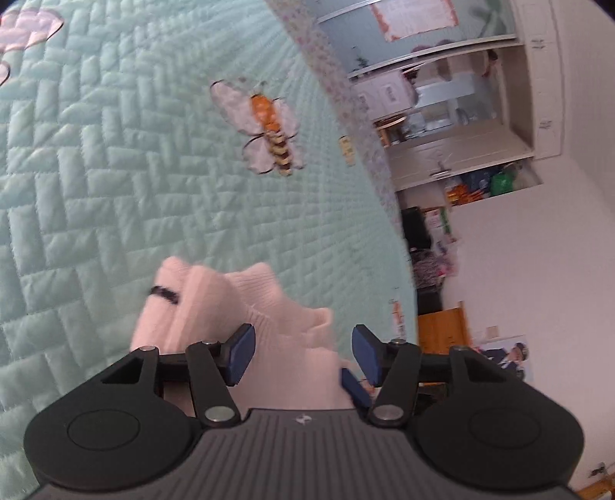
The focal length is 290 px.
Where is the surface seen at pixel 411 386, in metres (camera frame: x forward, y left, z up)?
(0.073, -0.032, -0.037)

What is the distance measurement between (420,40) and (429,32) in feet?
0.365

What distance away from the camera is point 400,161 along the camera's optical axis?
290.7 cm

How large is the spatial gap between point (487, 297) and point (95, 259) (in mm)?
2326

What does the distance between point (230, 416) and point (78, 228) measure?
0.112 meters

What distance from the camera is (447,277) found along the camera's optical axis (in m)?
2.111

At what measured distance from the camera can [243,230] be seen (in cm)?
23.4

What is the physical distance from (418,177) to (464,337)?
1.801 metres

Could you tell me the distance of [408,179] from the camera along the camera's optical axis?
2645 mm

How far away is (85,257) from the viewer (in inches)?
4.18

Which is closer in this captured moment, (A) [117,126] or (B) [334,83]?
(A) [117,126]

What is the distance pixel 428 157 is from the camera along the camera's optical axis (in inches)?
107.19

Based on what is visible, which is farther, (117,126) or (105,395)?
(117,126)

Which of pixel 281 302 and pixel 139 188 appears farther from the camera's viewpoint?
pixel 281 302

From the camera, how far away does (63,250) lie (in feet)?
0.314

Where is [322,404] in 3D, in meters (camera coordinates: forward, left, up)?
(0.224, -0.017, -0.124)

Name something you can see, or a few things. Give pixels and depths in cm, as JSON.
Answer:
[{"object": "mint quilted bedspread", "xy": [115, 173], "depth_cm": 12.9}, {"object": "wooden cabinet", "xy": [442, 331], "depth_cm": 141.6}, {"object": "quilt", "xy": [269, 127], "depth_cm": 32.7}]

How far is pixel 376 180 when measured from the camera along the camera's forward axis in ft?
3.726
